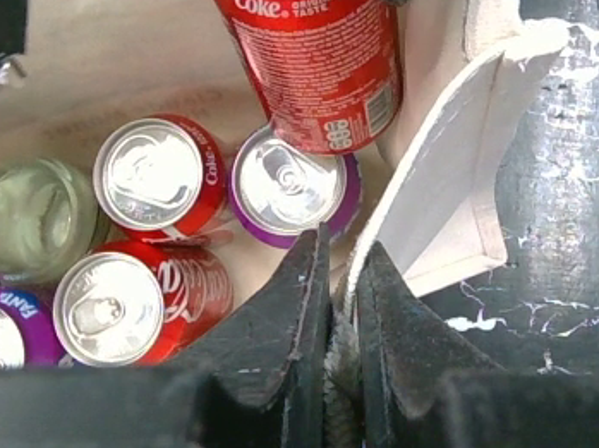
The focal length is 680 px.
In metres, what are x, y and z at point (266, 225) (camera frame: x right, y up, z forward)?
(-0.014, 0.000, 0.316)

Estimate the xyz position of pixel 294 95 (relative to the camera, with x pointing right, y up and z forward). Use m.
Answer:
(-0.002, 0.048, 0.251)

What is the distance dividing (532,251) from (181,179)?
0.220 m

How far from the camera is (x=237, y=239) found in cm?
39.8

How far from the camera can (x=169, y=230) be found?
324mm

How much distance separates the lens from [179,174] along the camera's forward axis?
1.055 feet

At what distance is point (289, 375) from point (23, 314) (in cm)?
26.0

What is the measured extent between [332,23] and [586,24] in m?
0.267

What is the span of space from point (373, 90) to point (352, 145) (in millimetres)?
34

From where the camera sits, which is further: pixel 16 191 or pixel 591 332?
pixel 591 332

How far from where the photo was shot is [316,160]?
31.2cm

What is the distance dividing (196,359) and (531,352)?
357 mm

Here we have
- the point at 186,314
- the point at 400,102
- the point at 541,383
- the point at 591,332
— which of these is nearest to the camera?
the point at 541,383

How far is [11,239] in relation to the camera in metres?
0.326

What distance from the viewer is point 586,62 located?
40.7 centimetres

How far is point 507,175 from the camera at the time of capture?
411 millimetres

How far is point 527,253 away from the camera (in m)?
0.407

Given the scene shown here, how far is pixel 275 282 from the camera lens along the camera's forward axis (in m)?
0.118

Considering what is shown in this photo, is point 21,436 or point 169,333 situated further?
point 169,333

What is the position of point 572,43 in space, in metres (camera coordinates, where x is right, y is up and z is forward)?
(0.174, 0.115, 0.409)

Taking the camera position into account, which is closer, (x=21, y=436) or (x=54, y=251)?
(x=21, y=436)

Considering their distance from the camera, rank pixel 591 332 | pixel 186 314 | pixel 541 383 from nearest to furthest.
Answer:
1. pixel 541 383
2. pixel 186 314
3. pixel 591 332
